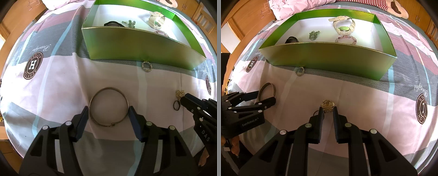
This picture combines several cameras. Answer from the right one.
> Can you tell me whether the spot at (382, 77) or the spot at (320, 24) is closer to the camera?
the spot at (382, 77)
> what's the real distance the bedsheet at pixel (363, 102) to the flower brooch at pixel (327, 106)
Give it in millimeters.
roughly 63 millimetres
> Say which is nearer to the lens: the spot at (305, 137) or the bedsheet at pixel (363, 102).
the spot at (305, 137)
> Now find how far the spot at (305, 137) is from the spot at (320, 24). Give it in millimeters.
roughly 327 millimetres
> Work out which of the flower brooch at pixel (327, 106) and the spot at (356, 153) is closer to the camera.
the spot at (356, 153)
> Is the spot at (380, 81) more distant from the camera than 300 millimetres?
no
